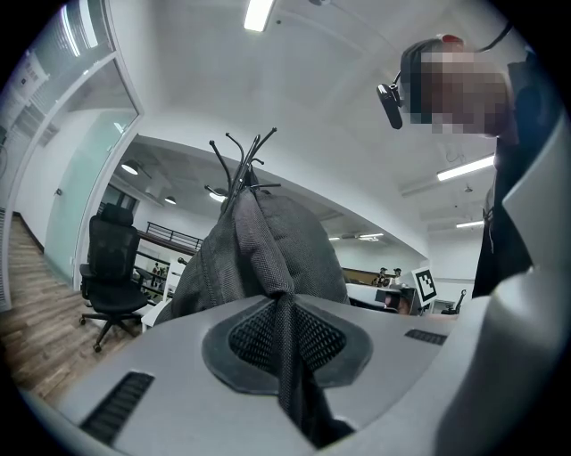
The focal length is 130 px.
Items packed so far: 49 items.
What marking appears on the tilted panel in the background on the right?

The panel bears a black and white square marker pattern.

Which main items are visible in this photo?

The photo shows a dark grey bag, a black coat rack, a black office chair, ceiling lights, a glass door and a person wearing head-mounted equipment.

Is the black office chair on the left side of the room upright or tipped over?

The black office chair is upright.

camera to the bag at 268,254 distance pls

About 0.1 metres

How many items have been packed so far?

49 items.

